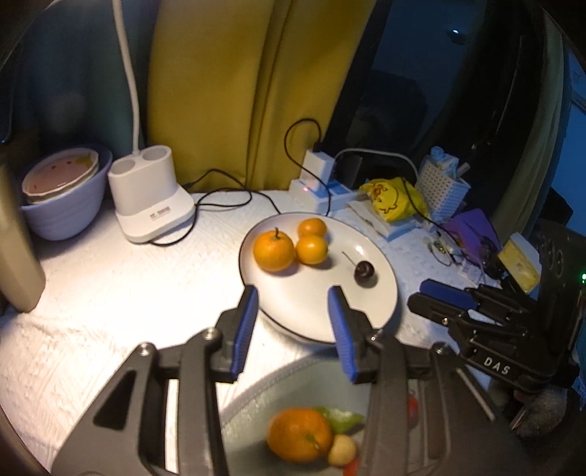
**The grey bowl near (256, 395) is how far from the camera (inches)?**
5.5

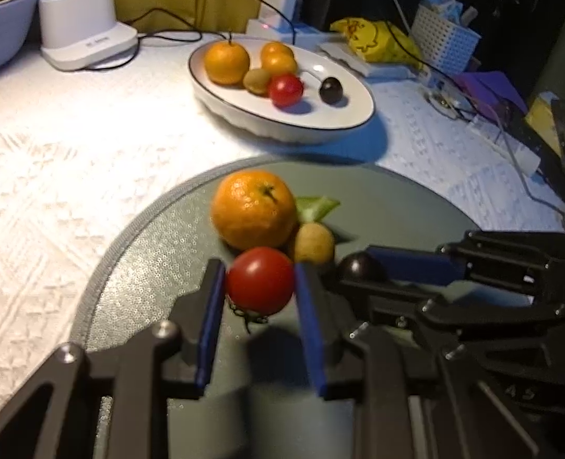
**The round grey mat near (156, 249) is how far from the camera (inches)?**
6.2

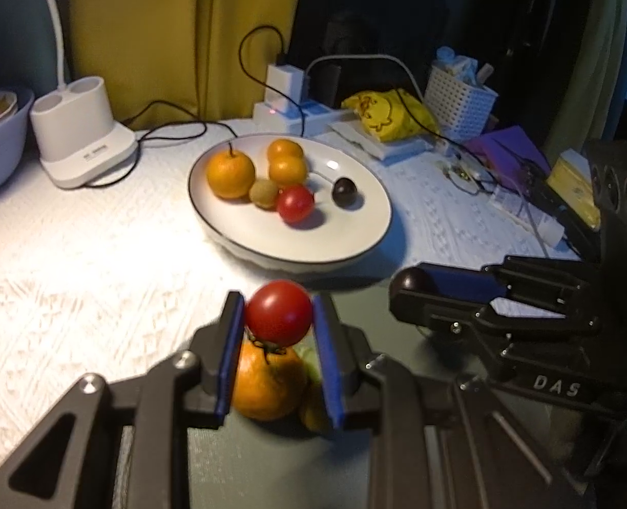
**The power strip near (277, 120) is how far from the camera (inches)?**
14.2

